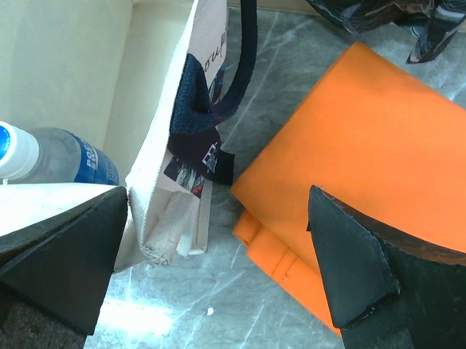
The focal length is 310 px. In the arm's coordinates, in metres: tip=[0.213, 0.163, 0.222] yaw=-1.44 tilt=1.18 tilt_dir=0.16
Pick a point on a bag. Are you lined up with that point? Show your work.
Bag: at (428, 1)
Going straight down, the gripper lands at: (232, 228)
Gap right in the image ≈ 0.211 m
Gap up in the image ≈ 0.231 m
Image right, in the arm's axes = (cos(yaw), sin(yaw)) = (cos(-1.44), sin(-1.44)) = (0.130, -0.991)
Image up, in the arm's axes = (-sin(yaw), cos(yaw)) = (0.991, 0.130)
Move = gap right × image right + gap up × image up = 0.211 × (0.130, -0.991) + 0.231 × (0.991, 0.130) = (0.256, -0.179) m
Target = tip + move = (0.213, 0.163) + (0.256, -0.179) = (0.469, -0.016) m
Distance to move = √(0.256² + (-0.179)²) = 0.312 m
Lined up (within 0.02 m)? 0.312 ≥ 0.02, so no
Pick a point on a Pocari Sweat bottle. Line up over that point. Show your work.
Pocari Sweat bottle: at (1, 150)
Going straight down, the gripper lands at: (232, 228)
Gap right in the image ≈ -0.120 m
Gap up in the image ≈ 0.026 m
Image right, in the arm's axes = (cos(yaw), sin(yaw)) = (cos(-1.44), sin(-1.44)) = (0.130, -0.991)
Image up, in the arm's axes = (-sin(yaw), cos(yaw)) = (0.991, 0.130)
Move = gap right × image right + gap up × image up = -0.120 × (0.130, -0.991) + 0.026 × (0.991, 0.130) = (0.010, 0.122) m
Target = tip + move = (0.213, 0.163) + (0.010, 0.122) = (0.223, 0.285) m
Distance to move = √(0.010² + 0.122²) = 0.122 m
Lined up before moving (within 0.02 m)? 0.122 ≥ 0.02, so no
